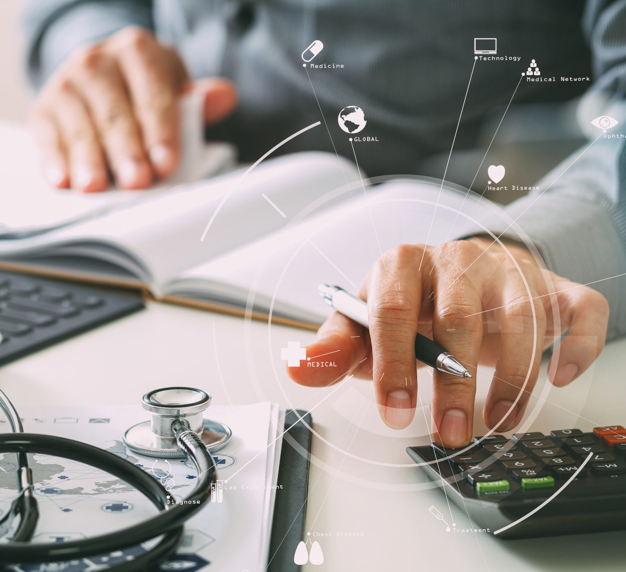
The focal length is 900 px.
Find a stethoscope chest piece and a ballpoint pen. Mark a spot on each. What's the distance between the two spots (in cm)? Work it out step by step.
Stethoscope chest piece: at (167, 415), depth ≈ 40.4 cm
Ballpoint pen: at (421, 342), depth ≈ 41.0 cm
Offset across the image ≈ 12.0 cm
Depth offset = 41.0 − 40.4 = 0.6 cm
Total distance = √(offset across the image² + depth offset²) = √(12.0² + 0.6²) = 12.0 cm
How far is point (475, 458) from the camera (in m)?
0.39
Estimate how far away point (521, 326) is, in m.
0.42
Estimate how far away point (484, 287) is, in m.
0.43
